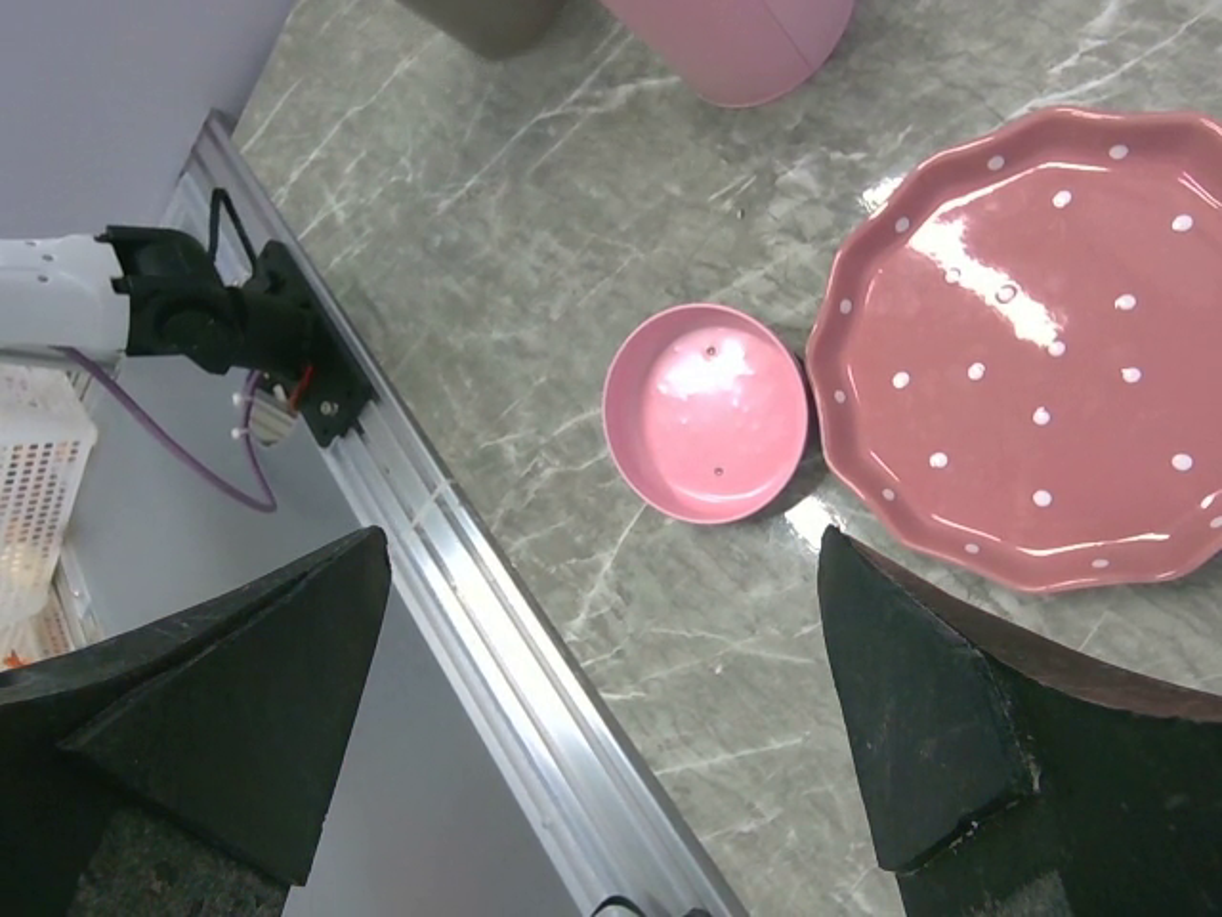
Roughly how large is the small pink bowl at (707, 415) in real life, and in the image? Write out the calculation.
Physical span ≈ 11.2 cm
Edges: (706, 304), (706, 522)
Span in the image = 522 − 304 = 218 px
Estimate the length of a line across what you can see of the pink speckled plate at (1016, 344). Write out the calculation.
Physical span ≈ 19.5 cm
Edges: (1014, 123), (1014, 587)
Span in the image = 587 − 123 = 464 px
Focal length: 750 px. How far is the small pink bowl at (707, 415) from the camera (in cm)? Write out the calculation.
Depth = focal length × physical span / span in the image = 750 × 11.2 / 218 = 38.5 cm
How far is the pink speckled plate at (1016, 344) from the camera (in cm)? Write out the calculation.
Depth = focal length × physical span / span in the image = 750 × 19.5 / 464 = 31.5 cm
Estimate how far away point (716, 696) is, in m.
0.401
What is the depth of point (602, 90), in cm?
46.7
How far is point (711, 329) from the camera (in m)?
0.389
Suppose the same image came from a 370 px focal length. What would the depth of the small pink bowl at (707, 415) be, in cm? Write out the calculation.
Depth = focal length × physical span / span in the image = 370 × 11.2 / 218 = 19.0 cm
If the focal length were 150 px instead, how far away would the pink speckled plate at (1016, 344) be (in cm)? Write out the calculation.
Depth = focal length × physical span / span in the image = 150 × 19.5 / 464 = 6.3 cm
